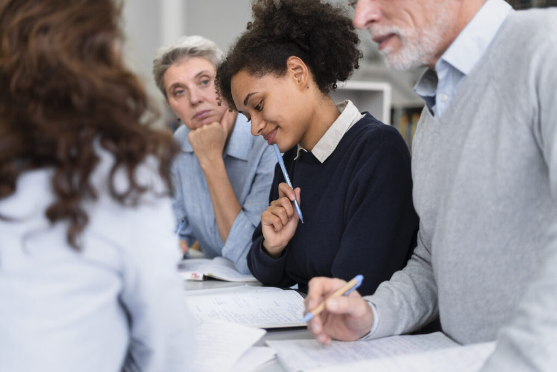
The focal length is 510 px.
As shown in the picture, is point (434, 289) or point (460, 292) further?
point (434, 289)

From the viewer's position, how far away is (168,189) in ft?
1.94

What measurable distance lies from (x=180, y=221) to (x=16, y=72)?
1414 millimetres

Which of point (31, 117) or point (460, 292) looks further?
point (460, 292)

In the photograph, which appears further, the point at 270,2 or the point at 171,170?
the point at 270,2

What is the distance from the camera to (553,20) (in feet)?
2.45

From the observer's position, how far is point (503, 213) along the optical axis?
784mm

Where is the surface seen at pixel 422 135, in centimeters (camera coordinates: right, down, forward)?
(28, -10, 101)

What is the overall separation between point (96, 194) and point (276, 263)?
80 cm

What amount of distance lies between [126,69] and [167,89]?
139 cm

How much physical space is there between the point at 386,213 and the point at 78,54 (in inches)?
28.1

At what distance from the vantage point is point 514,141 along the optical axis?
2.48 ft

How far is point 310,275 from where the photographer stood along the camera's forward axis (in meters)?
1.26

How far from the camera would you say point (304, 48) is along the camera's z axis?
131 cm

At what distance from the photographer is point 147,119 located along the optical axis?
0.61 m

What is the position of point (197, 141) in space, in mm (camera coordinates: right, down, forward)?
(-284, -157, 1803)

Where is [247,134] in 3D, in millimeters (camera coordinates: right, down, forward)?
(-109, -181, 1814)

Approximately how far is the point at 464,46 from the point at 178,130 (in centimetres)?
146

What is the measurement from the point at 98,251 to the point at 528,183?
0.60m

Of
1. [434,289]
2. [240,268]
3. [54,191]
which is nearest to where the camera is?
[54,191]

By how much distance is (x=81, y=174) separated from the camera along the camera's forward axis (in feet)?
1.74

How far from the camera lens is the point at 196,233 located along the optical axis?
1.93m

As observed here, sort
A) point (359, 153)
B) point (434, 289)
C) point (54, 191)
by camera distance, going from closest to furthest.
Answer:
point (54, 191) → point (434, 289) → point (359, 153)
